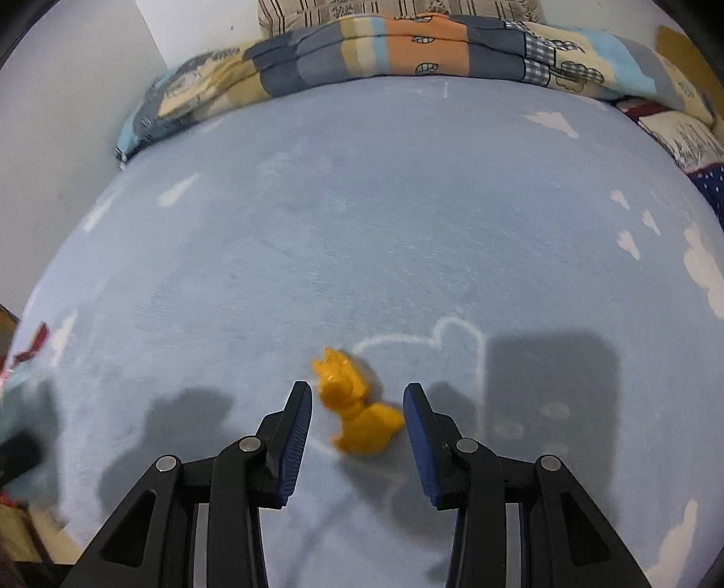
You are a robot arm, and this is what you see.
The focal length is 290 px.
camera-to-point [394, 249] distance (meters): 0.200
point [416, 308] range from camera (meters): 0.172
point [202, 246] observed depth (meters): 0.250
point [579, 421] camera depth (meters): 0.113
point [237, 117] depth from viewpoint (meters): 0.512
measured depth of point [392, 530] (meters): 0.105
